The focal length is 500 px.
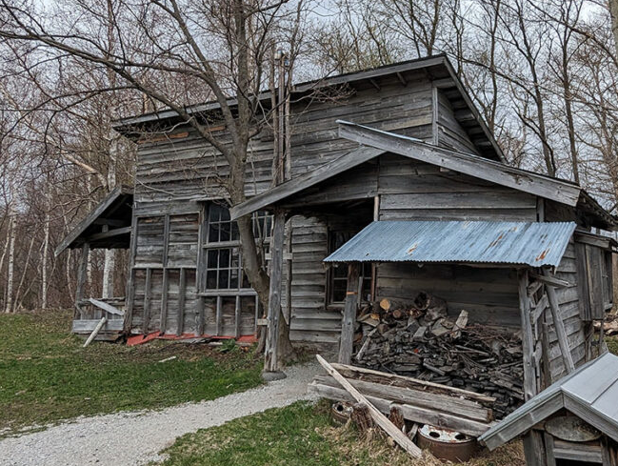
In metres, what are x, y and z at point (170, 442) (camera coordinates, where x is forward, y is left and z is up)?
(6.51, 1.62, -2.51)

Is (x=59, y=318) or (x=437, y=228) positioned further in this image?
(x=59, y=318)

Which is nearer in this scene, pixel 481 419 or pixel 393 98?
pixel 481 419

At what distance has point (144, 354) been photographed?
43.2ft

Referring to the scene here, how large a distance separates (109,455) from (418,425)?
355cm

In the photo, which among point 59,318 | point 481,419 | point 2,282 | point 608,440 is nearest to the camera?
point 608,440

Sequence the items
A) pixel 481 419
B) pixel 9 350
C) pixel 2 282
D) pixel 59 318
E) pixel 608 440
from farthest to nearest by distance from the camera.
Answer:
pixel 2 282
pixel 59 318
pixel 9 350
pixel 481 419
pixel 608 440

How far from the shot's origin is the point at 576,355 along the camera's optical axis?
8.12m

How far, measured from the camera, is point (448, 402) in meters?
5.78

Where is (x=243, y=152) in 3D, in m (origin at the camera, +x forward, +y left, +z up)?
(11.16, 1.41, 1.79)

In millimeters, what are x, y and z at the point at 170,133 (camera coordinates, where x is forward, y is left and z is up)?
(14931, 3930, 2916)

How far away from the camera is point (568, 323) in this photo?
7.60 metres

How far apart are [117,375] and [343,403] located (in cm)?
582

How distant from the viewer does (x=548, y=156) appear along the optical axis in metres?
20.4

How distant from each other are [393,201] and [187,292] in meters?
8.23

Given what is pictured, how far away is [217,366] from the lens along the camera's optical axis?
1111cm

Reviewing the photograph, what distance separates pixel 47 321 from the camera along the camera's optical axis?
21.3 meters

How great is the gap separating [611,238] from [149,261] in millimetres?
12148

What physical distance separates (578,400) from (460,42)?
21537 mm

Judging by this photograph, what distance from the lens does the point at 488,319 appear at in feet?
22.5

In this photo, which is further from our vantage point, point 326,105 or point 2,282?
point 2,282

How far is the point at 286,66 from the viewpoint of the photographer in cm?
1137

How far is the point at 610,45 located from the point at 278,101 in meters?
15.0
